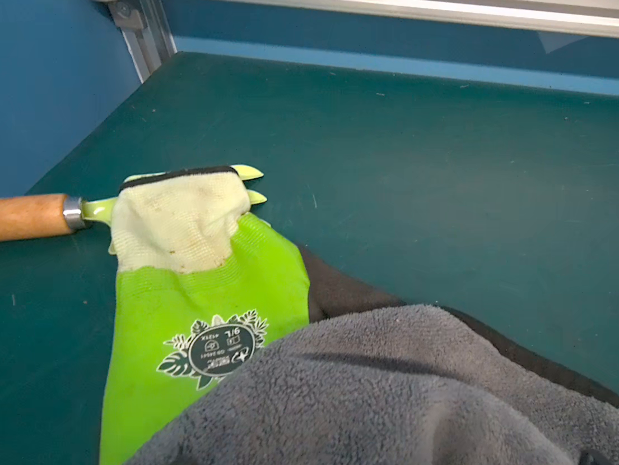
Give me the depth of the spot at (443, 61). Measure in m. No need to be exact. 0.36 m
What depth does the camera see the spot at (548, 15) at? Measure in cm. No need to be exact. 28 cm
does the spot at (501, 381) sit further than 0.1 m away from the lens yes
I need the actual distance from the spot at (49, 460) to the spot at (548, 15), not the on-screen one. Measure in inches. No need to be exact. 16 in
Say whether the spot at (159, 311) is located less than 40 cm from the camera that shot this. yes
